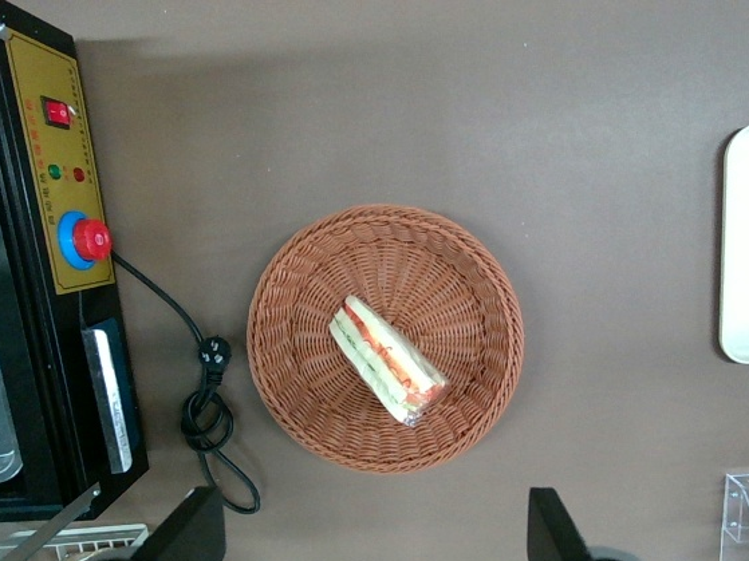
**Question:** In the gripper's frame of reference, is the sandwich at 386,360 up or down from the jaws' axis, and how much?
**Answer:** down: 37 mm

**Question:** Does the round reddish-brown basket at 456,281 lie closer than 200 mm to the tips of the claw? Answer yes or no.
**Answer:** no

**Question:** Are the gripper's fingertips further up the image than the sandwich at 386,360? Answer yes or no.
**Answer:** no

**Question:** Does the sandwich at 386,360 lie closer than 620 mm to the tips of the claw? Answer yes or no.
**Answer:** yes

